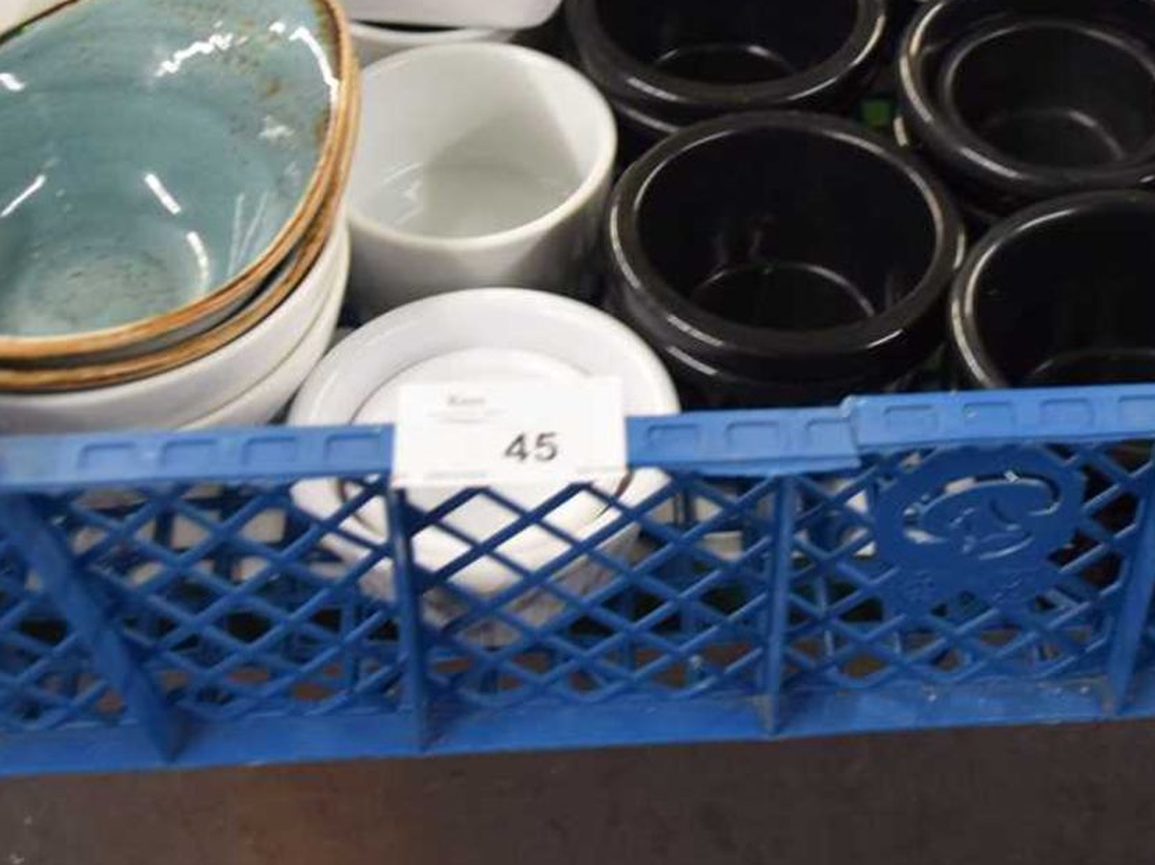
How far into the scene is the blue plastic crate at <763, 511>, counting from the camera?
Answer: 21.5 in
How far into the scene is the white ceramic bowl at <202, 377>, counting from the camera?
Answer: 21.5 in
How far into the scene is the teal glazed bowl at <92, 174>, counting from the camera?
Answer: 24.8 in
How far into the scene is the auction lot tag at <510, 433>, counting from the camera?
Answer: 19.9 in
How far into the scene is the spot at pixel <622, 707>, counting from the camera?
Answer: 22.8 in
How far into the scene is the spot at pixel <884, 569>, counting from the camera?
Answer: 21.6 in
